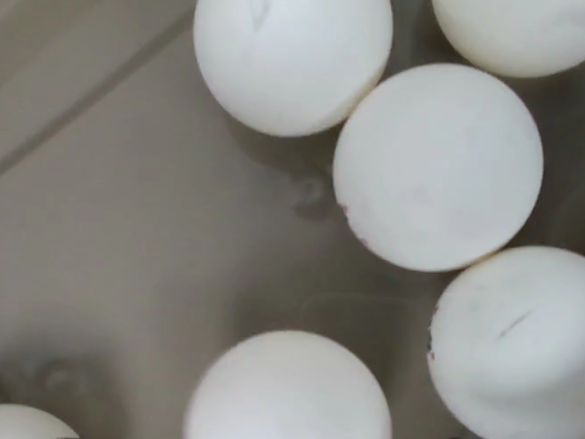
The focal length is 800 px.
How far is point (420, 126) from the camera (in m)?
0.15
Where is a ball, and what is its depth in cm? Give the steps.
Location: (293, 28)
Edge pixels: (196, 53), (388, 53)
Size in pixels = 388 - 196 = 192 px
Real size ~ 3.8 cm
Distance from the camera = focal length * real size / size in pixels = 800 * 3.8 / 192 = 15.8 cm
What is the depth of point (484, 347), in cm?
14.6
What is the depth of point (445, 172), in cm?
14.7
